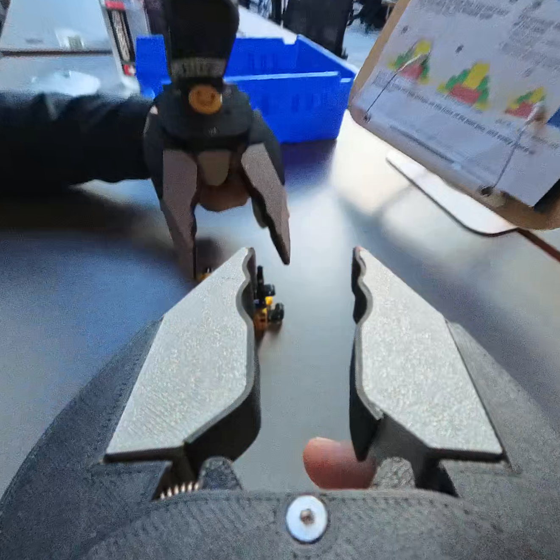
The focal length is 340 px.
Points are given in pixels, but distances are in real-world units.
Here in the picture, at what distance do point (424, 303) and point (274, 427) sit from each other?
17.7 cm

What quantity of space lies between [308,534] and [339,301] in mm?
277

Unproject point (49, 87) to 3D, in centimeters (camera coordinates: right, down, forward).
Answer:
(-38.7, -32.6, 61.9)

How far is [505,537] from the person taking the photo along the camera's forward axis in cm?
4.5

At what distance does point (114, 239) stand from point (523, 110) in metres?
0.437

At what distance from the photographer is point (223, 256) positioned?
362 mm

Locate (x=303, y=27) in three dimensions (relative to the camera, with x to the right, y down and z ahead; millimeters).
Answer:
(123, -1199, 1637)

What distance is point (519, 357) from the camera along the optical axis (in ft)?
0.929

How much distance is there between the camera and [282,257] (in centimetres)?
27.8

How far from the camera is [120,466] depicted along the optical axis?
0.204 feet

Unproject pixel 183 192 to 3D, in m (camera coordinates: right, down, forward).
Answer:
(-0.070, -0.064, 0.262)

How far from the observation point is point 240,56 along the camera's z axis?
0.613m

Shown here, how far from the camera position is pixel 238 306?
0.101 metres

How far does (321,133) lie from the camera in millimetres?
554

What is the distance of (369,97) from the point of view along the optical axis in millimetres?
459
